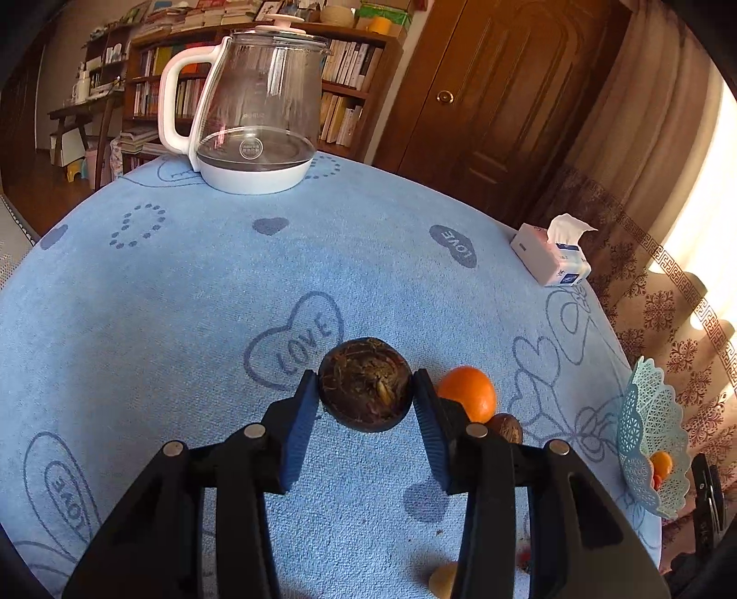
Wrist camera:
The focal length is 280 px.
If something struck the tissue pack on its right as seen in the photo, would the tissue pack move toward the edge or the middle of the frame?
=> The middle
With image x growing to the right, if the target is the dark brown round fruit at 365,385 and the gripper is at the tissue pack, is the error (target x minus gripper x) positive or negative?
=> Negative
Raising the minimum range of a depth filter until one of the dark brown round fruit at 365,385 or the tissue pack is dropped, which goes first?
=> The dark brown round fruit
